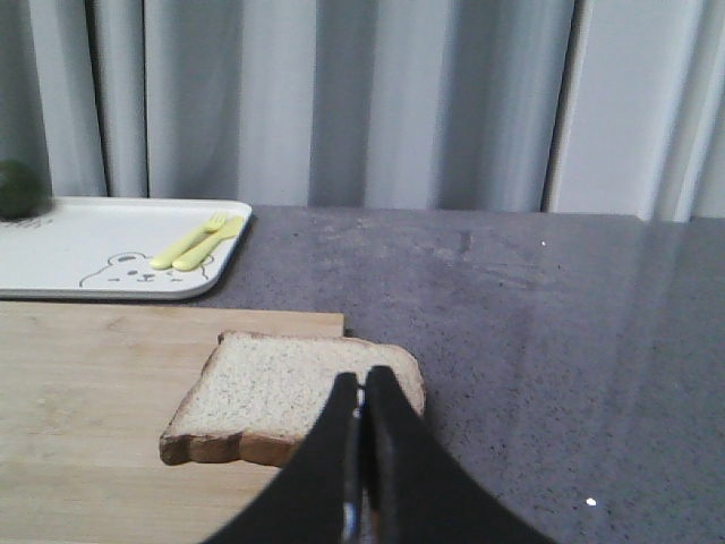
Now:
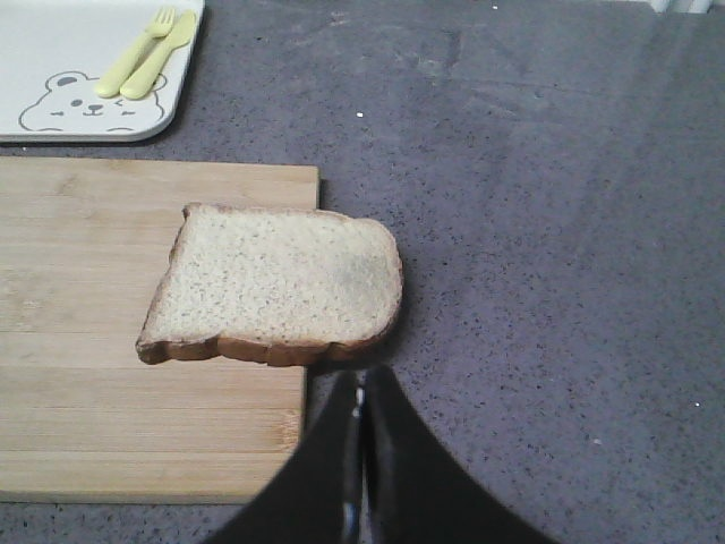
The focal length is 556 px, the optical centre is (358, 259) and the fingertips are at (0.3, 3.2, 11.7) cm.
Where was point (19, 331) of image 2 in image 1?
[47, 433]
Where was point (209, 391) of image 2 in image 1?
[226, 491]
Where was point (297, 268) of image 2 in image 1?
[322, 380]
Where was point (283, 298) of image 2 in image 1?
[308, 404]
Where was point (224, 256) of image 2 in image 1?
[253, 370]
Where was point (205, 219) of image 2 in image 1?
[238, 343]
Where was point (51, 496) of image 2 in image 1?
out of view
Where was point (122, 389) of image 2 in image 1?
[138, 486]
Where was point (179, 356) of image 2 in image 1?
[200, 456]
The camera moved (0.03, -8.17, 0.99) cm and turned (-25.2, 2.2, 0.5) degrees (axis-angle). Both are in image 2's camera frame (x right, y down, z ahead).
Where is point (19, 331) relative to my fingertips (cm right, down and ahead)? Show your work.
Same point in image 1: (47, 433)
Lens distortion: small
With the camera's turn undone = (47, 433) rotated by (25.2, -2.2, -0.5) degrees = (31, 186)
Parallax in y = 186 - 331 = -145 px
Pixels from centre = 186 - 259 = -73 px
Depth = (focal length * move down - pixels from centre * move ahead) / parallax = (556 * (-8.17) - (-73) * 0.99) / (-145) = (-4542.52 - (-72.27)) / (-145) = -4470.25 / (-145) = 30.8 cm
Right of the camera ≈ -18.6 cm
Down from the camera ≈ 4.0 cm
From the fingertips = (right, down, depth) - fingertips = (-18.6, 4.0, 30.8) - (0.3, 3.2, 11.7) = (-18.9, 0.8, 19.1) cm
Between the fingers? no
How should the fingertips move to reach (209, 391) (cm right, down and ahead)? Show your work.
Same point in image 1: (226, 491)
Lens distortion: small
With the camera's turn undone = (226, 491) rotated by (25.2, -2.2, -0.5) degrees = (215, 236)
Parallax in y = 236 - 391 = -155 px
Pixels from centre = 236 - 259 = -23 px
Depth = (focal length * move down - pixels from centre * move ahead) / parallax = (556 * (-8.17) - (-23) * 0.99) / (-155) = (-4542.52 - (-22.77)) / (-155) = -4519.75 / (-155) = 29.2 cm
Right of the camera = (x - centre x) * depth / focal length = (209 - 358) * 29.2 / 556 = -7.8 cm
Down from the camera = (y - centre y) * depth / focal length = (391 - 259) * 29.2 / 556 = 6.9 cm
From the fingertips = (right, down, depth) - fingertips = (-7.8, 6.9, 29.2) - (0.3, 3.2, 11.7) = (-8.1, 3.7, 17.5) cm
Between the fingers? no
